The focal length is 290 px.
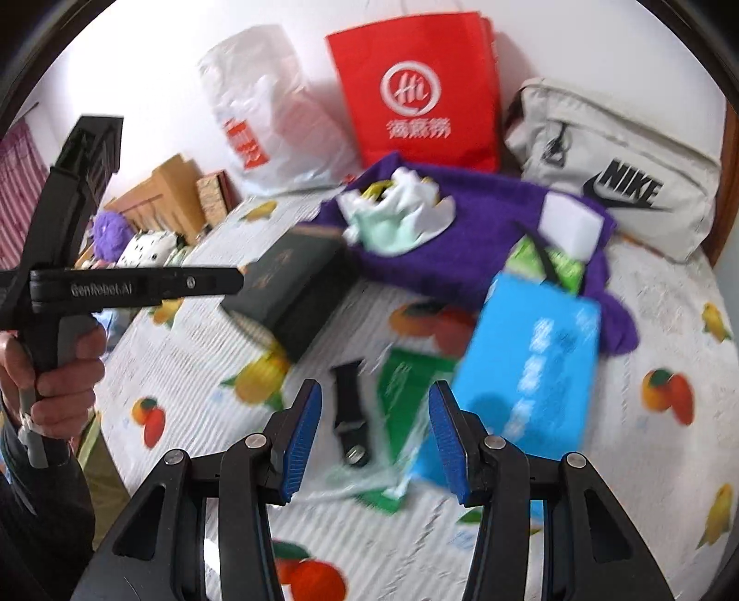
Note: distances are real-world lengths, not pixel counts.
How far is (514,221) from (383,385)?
0.797 ft

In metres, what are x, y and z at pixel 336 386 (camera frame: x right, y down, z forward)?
(-0.031, 0.058, 0.225)

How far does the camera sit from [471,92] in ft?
0.902

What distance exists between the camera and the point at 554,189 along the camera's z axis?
290 mm

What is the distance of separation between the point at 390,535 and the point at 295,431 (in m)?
0.133

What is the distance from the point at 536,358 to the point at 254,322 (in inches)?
7.93

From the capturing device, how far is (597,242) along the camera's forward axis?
21.3cm

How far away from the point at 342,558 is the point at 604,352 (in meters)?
0.263

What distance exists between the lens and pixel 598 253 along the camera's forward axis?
216 millimetres

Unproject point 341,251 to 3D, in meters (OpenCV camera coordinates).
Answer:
(-0.032, -0.058, 0.259)

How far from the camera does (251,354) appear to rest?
0.889 ft

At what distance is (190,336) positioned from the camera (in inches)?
12.13

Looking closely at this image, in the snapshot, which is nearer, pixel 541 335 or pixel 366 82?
pixel 541 335

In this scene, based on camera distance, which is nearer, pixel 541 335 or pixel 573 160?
pixel 541 335

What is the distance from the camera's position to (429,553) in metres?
0.135

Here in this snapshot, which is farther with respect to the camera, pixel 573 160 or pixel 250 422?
pixel 573 160

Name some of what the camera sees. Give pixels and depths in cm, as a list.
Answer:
- green packet [407, 375]: 22.0 cm
- watch strap [350, 411]: 20.1 cm
- blue tissue pack [530, 364]: 14.6 cm

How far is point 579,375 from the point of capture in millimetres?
134
